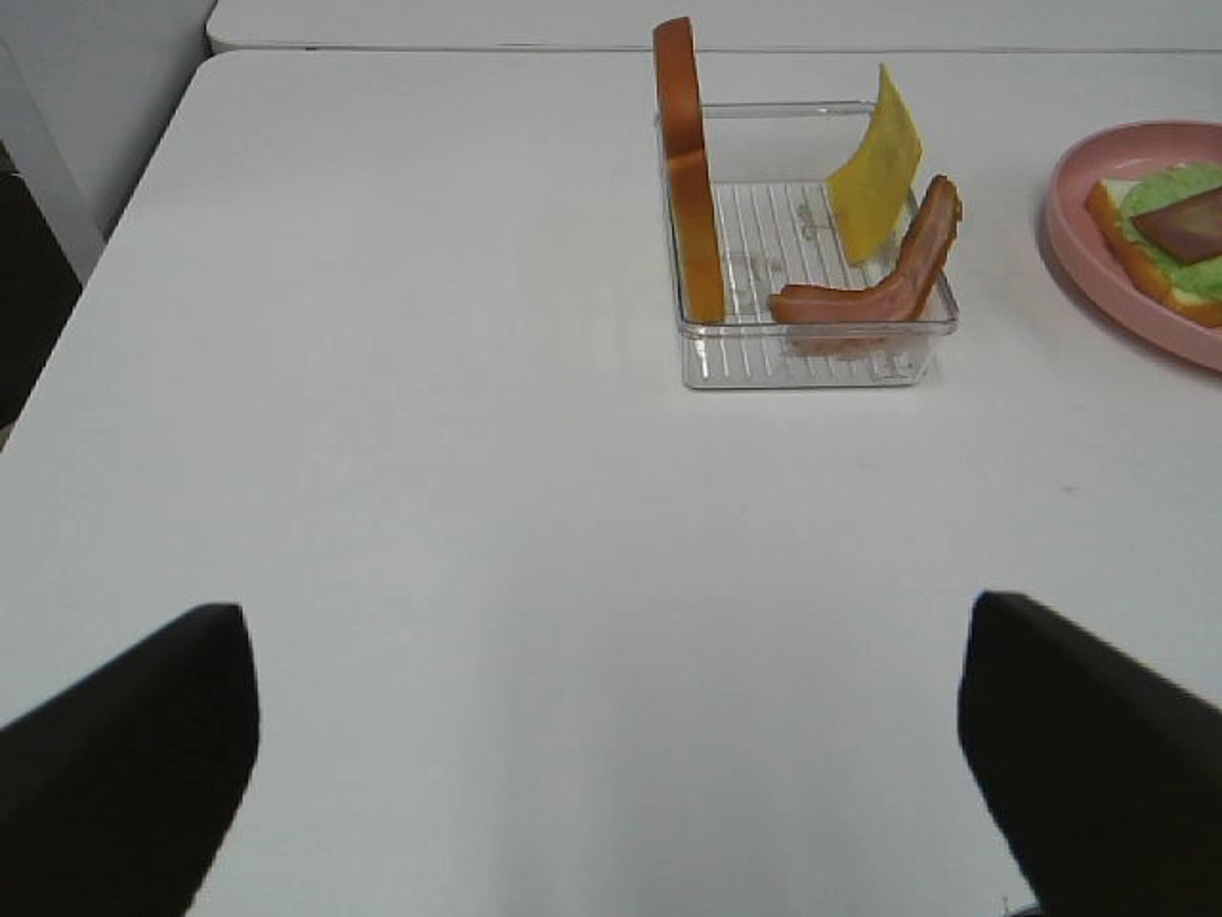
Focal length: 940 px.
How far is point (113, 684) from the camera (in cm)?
9.4
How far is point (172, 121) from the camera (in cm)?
63.2
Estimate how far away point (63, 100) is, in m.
0.538
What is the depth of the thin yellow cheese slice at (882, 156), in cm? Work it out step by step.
True size ≈ 8.3 cm
Edge pixels: (842, 245), (906, 106)
Size in the image = sqrt((906 - 842)^2 + (245 - 106)^2) = 153 px
Depth = focal length * true size / size in the image = 940 * 8.3 / 153 = 51.0 cm
